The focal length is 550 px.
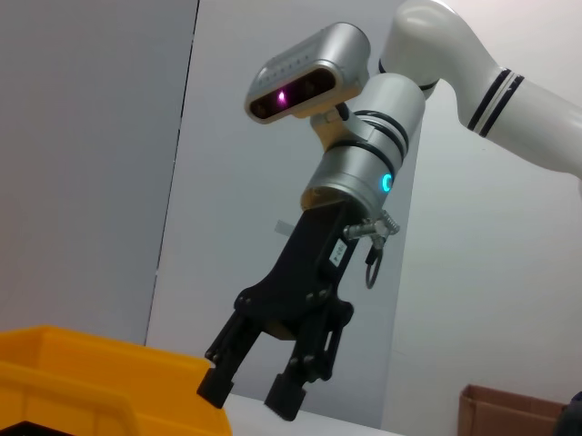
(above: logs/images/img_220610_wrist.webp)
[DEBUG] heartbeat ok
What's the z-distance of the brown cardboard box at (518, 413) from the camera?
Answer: Roughly 2.31 m
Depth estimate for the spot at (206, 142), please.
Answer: Roughly 0.91 m
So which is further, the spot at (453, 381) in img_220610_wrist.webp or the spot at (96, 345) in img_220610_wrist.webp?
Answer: The spot at (453, 381) in img_220610_wrist.webp
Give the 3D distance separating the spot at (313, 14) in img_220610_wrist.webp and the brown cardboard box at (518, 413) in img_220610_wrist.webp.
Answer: Roughly 2.02 m
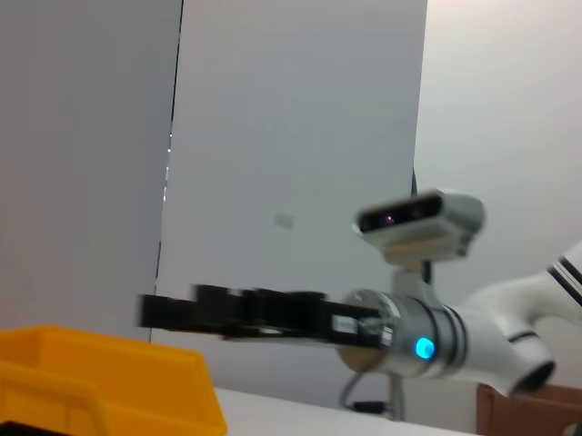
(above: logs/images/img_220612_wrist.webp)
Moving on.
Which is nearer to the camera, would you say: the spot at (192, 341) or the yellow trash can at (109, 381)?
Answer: The yellow trash can at (109, 381)
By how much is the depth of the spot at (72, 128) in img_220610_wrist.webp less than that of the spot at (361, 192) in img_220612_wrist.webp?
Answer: 0.24 m
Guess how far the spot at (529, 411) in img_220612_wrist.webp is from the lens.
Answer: Roughly 2.27 m
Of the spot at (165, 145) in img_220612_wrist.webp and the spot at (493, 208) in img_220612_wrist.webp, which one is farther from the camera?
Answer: The spot at (493, 208) in img_220612_wrist.webp
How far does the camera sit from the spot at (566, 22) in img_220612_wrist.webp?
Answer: Roughly 2.67 m
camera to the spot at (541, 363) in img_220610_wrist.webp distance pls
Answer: Roughly 2.59 m
